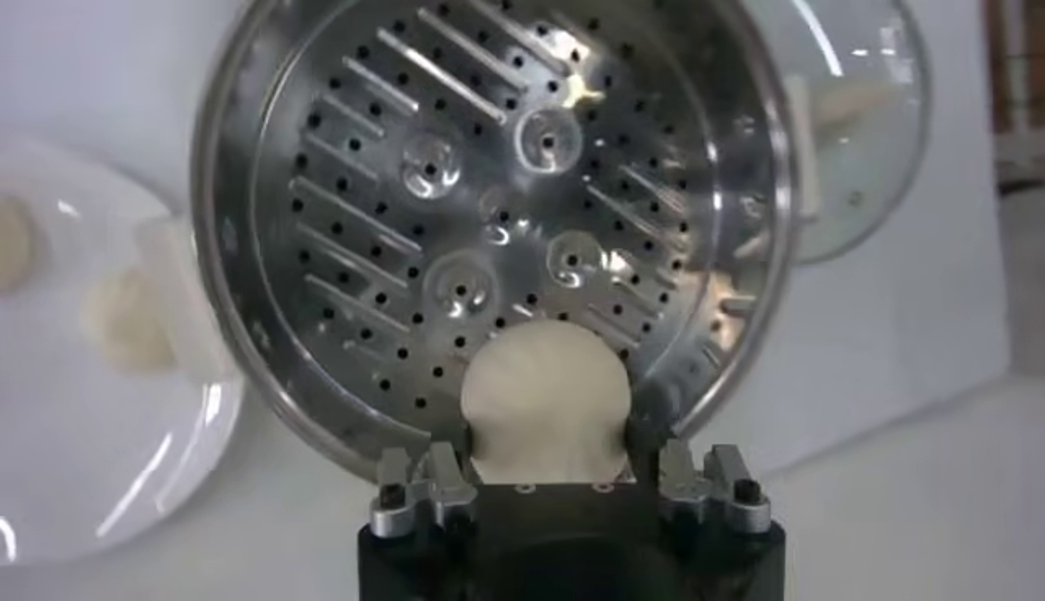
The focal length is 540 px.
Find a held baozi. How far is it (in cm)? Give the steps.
Location: (544, 400)
Edges: (461, 402), (629, 402)
Size in the image = 629 - 461 = 168 px
Actual size ~ 7.4 cm
Distance from the camera = focal length * actual size / size in the image = 540 * 7.4 / 168 = 23.8 cm
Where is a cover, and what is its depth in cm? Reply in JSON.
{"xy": [851, 113], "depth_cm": 46.0}
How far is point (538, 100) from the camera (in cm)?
32.2
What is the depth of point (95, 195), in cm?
38.8
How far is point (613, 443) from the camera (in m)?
0.233
